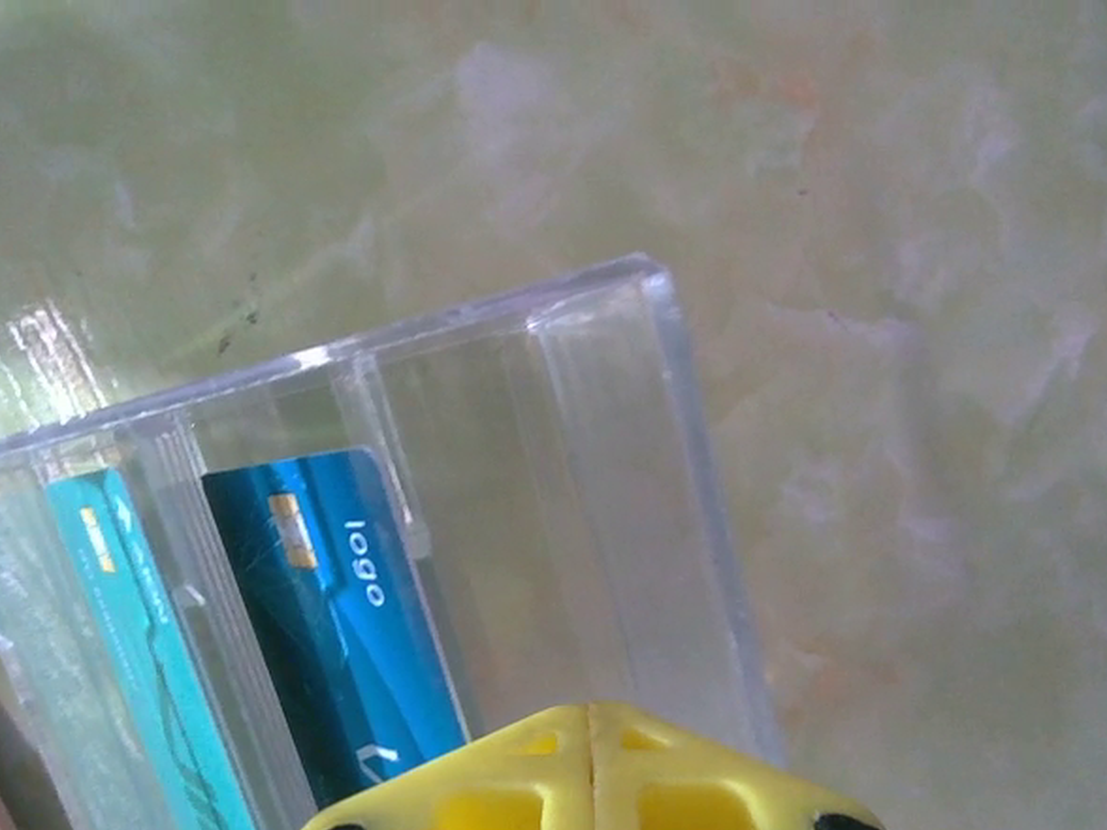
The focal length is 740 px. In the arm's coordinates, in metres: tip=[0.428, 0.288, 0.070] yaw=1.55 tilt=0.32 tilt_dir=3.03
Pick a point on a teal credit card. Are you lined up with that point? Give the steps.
Teal credit card: pixel (104, 537)
Going straight down, the gripper lands at: (578, 607)
Gap right in the image: about -0.072 m
Gap up in the image: about 0.024 m
Image right, in the arm's axes = (cos(yaw), sin(yaw)) = (cos(1.55), sin(1.55)) = (0.021, 1.000)
Image up, in the arm's axes = (-sin(yaw), cos(yaw)) = (-1.000, 0.021)
Move = gap right * image right + gap up * image up = -0.072 * (0.021, 1.000) + 0.024 * (-1.000, 0.021) = (-0.026, -0.071) m
Goal = tip + move = (0.428, 0.288) + (-0.026, -0.071) = (0.402, 0.217) m
Distance to move = sqrt((-0.026)^2 + (-0.071)^2) = 0.076 m
Lined up (within 0.02 m)? 0.076 >= 0.02, so no
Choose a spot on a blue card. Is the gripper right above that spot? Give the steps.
Blue card: pixel (313, 544)
Going straight down, the gripper lands at: (578, 607)
Gap right in the image: about -0.036 m
Gap up in the image: about 0.023 m
Image right, in the arm's axes = (cos(yaw), sin(yaw)) = (cos(1.55), sin(1.55)) = (0.021, 1.000)
Image up, in the arm's axes = (-sin(yaw), cos(yaw)) = (-1.000, 0.021)
Move = gap right * image right + gap up * image up = -0.036 * (0.021, 1.000) + 0.023 * (-1.000, 0.021) = (-0.024, -0.036) m
Goal = tip + move = (0.428, 0.288) + (-0.024, -0.036) = (0.404, 0.252) m
Distance to move = sqrt((-0.024)^2 + (-0.036)^2) = 0.043 m
Lined up (within 0.02 m)? 0.043 >= 0.02, so no
